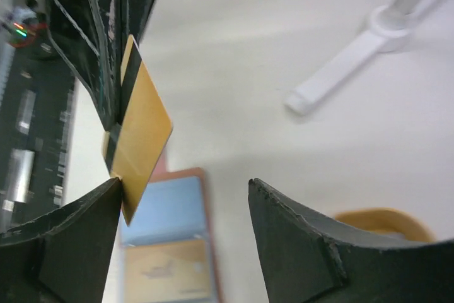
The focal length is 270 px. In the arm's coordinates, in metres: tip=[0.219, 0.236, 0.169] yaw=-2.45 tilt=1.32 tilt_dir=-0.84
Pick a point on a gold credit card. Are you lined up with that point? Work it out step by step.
Gold credit card: pixel (137, 144)
Going straight down, the gripper lands at: (184, 183)
Error right in the image ≈ -0.015 m
Error up in the image ≈ 0.005 m
Image right, in the arm's axes = (cos(yaw), sin(yaw)) = (cos(-2.45), sin(-2.45)) = (-0.770, -0.638)
Image up, in the arm's axes = (-sin(yaw), cos(yaw)) = (0.638, -0.770)
Move = error right · image right + error up · image up = -0.015 · (-0.770, -0.638) + 0.005 · (0.638, -0.770) = (0.015, 0.006) m
New position = tip + move = (0.219, 0.236) + (0.015, 0.006) = (0.234, 0.242) m
Length of the move = √(0.015² + 0.006²) = 0.016 m
Lined up (within 0.02 m)? 0.016 < 0.02, so yes
